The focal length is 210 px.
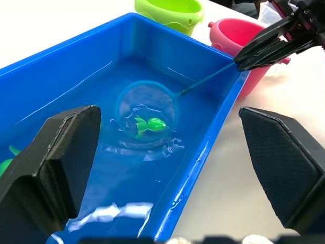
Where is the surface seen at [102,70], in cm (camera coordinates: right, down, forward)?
(-8.5, -7.3, 29.6)

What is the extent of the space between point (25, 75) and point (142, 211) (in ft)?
0.544

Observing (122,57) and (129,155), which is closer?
(129,155)

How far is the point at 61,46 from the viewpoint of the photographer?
0.214m

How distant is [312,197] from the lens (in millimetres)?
60

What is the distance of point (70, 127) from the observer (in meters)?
0.067

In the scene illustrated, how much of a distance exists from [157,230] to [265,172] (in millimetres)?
79

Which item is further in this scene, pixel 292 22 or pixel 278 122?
pixel 292 22

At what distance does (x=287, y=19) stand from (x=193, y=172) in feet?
0.645

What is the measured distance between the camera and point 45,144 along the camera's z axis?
0.060 metres

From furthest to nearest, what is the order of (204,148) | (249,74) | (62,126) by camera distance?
1. (249,74)
2. (204,148)
3. (62,126)

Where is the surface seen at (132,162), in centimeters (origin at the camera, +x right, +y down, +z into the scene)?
(-3.2, 4.2, 21.8)

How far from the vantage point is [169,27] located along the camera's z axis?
1.078ft

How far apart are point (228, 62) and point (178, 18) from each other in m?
0.113

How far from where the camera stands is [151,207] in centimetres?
19.2

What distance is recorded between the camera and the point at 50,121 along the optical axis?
6.9 centimetres

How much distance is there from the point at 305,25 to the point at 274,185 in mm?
221

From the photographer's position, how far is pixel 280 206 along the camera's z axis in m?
0.072

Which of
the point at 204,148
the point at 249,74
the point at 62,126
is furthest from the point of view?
the point at 249,74

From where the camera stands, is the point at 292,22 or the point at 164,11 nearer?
the point at 292,22

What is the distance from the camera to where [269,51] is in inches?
9.12

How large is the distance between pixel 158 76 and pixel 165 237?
247 millimetres

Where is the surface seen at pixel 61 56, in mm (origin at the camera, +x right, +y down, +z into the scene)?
(-106, -69, 217)
